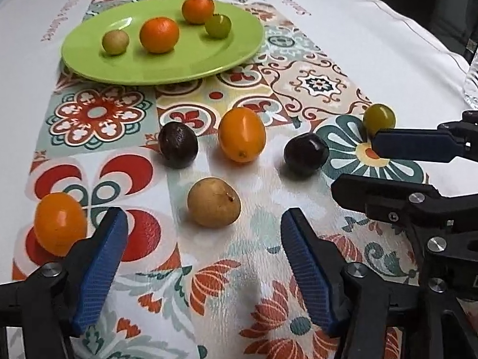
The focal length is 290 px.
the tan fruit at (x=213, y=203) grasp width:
26 mm
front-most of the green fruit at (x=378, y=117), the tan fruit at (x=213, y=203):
the tan fruit
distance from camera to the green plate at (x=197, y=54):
287 mm
